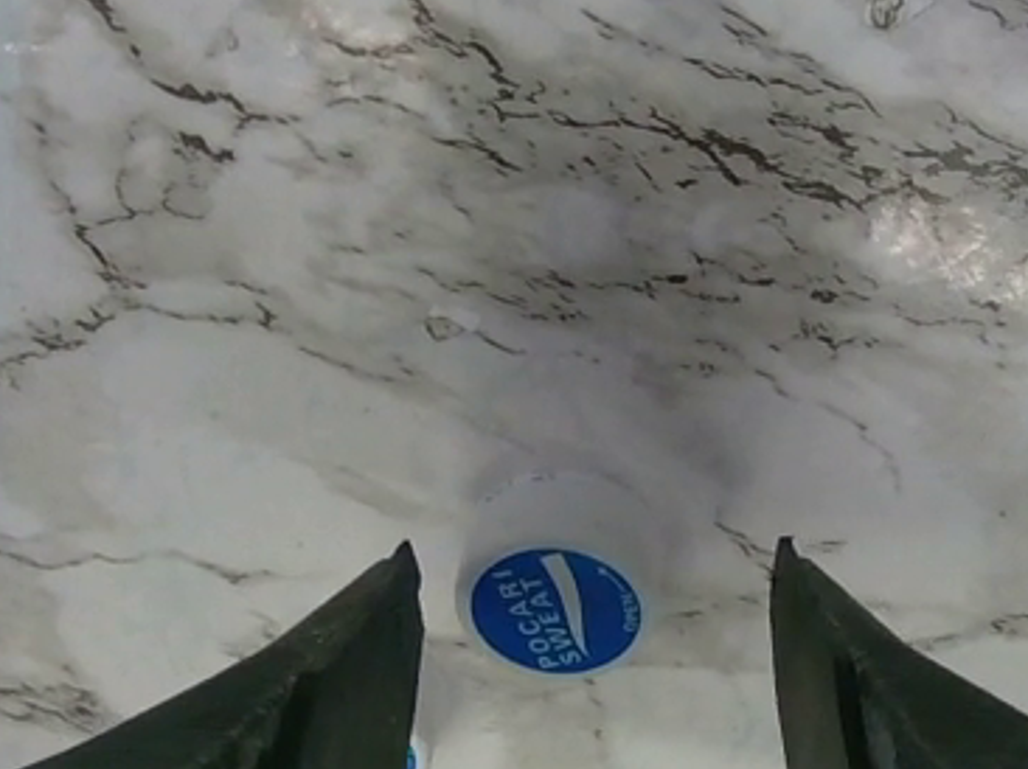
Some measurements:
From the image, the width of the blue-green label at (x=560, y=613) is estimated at 1in.
